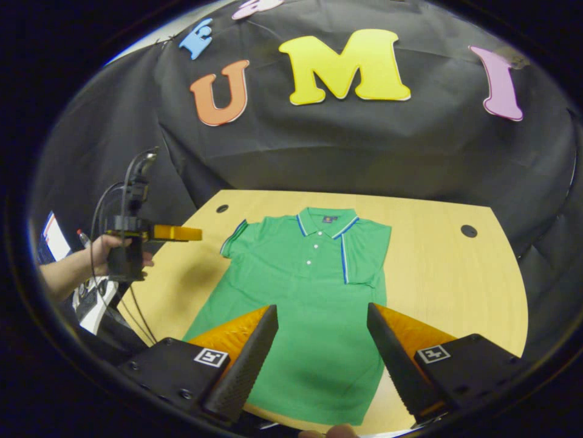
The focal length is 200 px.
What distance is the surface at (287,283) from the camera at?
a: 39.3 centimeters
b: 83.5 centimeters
a
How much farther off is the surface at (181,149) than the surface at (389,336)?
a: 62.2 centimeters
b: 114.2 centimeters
a
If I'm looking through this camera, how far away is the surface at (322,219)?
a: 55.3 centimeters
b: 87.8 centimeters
a
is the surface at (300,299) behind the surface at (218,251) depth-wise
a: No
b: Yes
a
